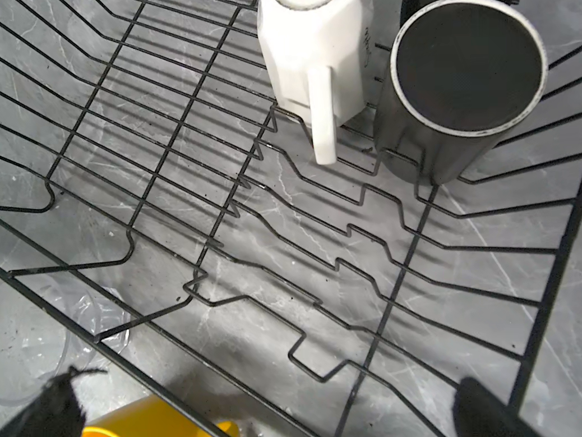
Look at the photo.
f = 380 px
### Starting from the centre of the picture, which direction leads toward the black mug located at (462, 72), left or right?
right

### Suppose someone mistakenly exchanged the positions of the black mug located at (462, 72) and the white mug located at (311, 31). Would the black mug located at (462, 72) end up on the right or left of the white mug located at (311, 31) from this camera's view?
left

